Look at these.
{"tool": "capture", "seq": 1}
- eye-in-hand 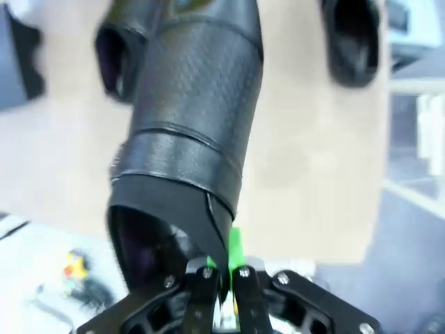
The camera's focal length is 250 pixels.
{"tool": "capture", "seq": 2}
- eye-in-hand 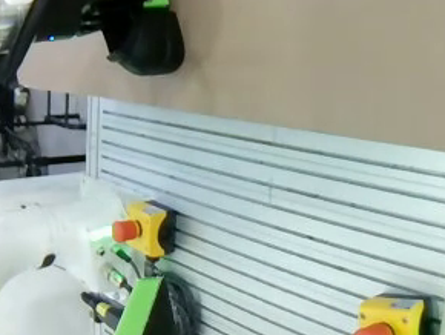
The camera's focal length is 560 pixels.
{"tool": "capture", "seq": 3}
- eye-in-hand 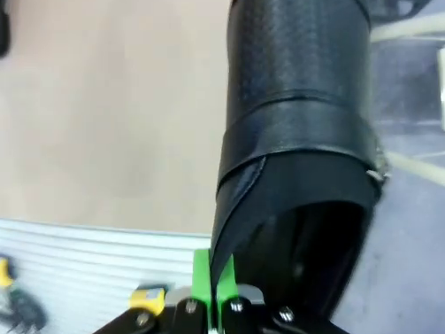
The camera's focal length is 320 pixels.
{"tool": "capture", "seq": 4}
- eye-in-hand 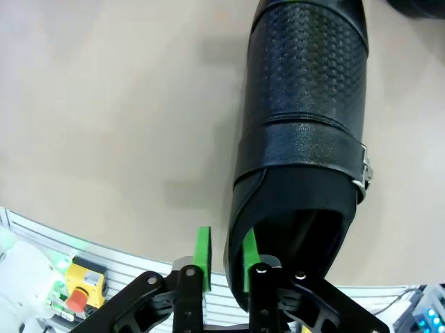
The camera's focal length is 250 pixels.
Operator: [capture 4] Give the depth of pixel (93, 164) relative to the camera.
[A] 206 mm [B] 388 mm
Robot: A
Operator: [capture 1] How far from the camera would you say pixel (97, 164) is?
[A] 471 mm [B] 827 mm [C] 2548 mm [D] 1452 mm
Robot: A
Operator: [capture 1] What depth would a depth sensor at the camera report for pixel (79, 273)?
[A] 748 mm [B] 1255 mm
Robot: A
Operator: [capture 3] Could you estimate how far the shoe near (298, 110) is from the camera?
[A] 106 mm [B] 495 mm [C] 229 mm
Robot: A
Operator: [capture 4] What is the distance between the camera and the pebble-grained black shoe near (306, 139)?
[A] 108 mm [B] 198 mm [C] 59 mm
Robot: A
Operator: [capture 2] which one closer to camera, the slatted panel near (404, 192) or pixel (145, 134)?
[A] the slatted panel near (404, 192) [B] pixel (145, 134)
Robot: A
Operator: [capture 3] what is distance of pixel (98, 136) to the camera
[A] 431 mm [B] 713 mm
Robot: A
